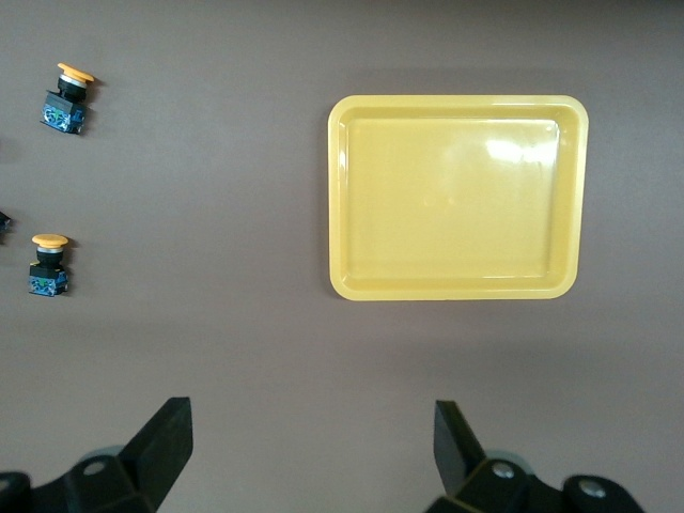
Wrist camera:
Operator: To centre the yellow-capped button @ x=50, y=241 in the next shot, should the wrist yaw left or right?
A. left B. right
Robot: A
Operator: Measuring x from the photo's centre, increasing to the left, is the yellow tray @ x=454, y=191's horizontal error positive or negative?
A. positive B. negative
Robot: B
